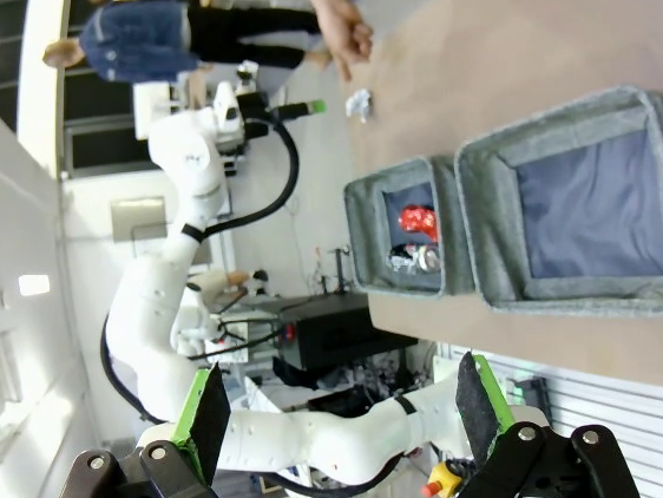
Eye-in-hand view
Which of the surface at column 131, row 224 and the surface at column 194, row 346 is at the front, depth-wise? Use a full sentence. Comparing the surface at column 131, row 224 and the surface at column 194, row 346, the smaller distance from the camera belongs to the surface at column 194, row 346.
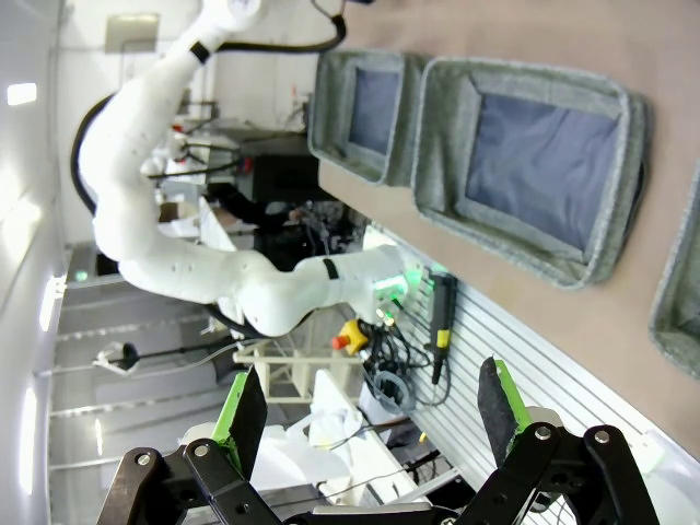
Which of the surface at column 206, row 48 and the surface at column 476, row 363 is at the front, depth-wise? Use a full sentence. Comparing the surface at column 206, row 48 and the surface at column 476, row 363, the smaller distance from the camera belongs to the surface at column 206, row 48.
